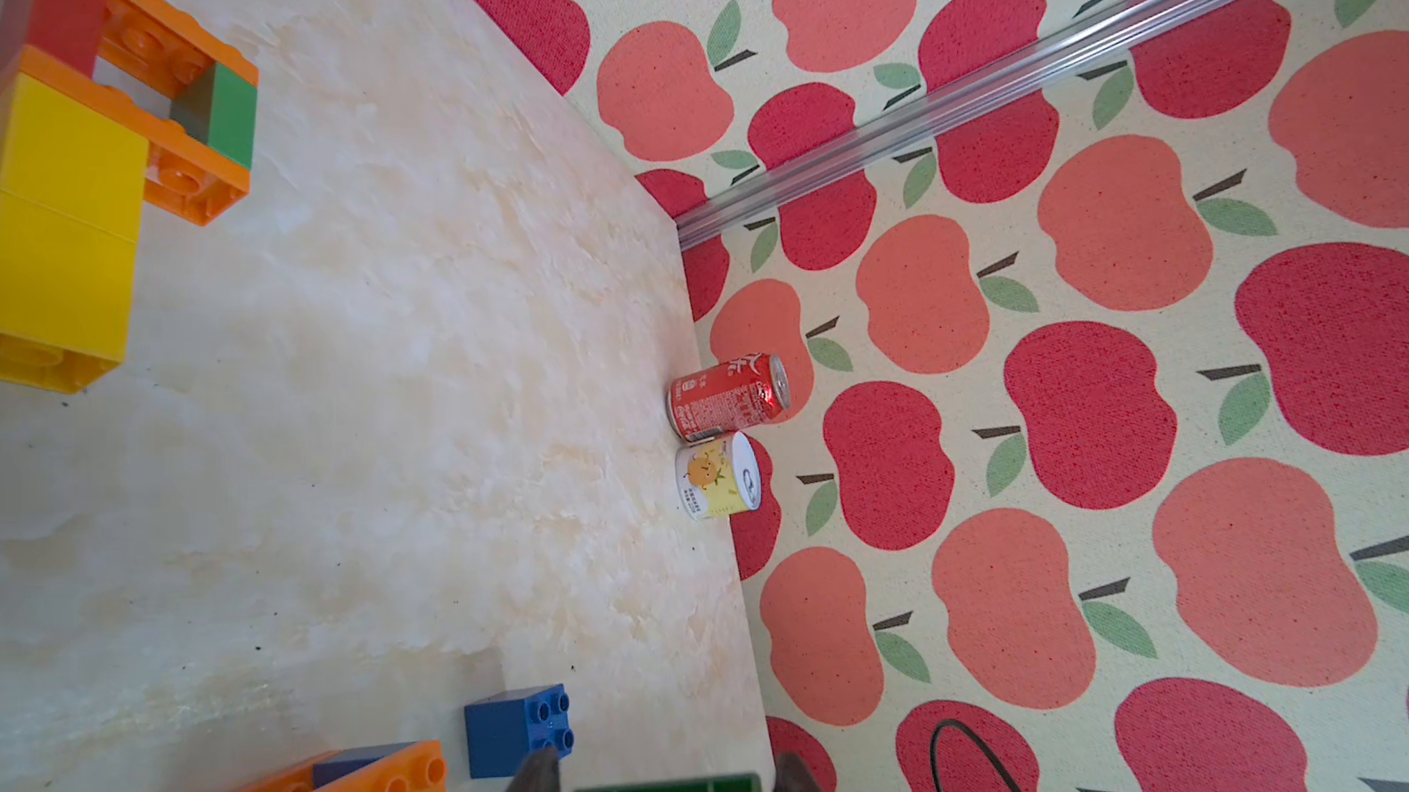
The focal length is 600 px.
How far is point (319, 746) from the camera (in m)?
0.232
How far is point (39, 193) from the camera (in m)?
0.171
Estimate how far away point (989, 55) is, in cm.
69.7
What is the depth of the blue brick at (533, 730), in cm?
28.3
